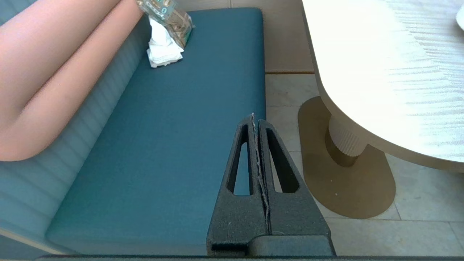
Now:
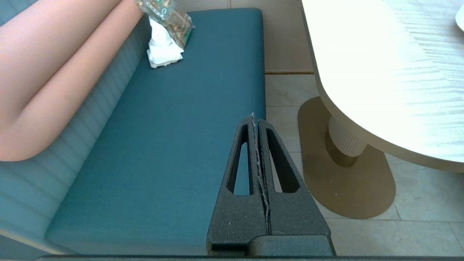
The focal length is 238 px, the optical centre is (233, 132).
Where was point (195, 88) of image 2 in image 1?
[195, 87]
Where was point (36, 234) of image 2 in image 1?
[37, 234]
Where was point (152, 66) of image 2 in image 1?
[152, 65]
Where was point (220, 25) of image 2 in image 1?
[220, 25]
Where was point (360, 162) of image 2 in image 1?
[361, 161]
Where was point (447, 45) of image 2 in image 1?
[447, 44]
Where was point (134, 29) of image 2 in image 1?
[134, 29]
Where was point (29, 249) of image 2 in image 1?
[29, 248]
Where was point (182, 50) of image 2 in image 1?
[182, 49]
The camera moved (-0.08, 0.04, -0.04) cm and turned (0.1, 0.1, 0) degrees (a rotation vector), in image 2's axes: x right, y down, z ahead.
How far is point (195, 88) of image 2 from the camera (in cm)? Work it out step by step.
In image 1: (195, 87)
Lens distortion: small
With the camera's turn undone = (195, 87) rotated by (-0.1, -0.1, 0) degrees = (195, 87)
Disparity in y = 87 - 88 = -1 px, too small to triangulate
Depth ≈ 87.1 cm
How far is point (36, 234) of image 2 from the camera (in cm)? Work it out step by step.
In image 1: (37, 234)
Lens distortion: small
With the camera's turn undone = (37, 234) rotated by (-0.1, -0.1, 0) degrees = (36, 235)
Disparity in y = 235 - 234 = 1 px, too small to triangulate
Depth ≈ 58.8 cm
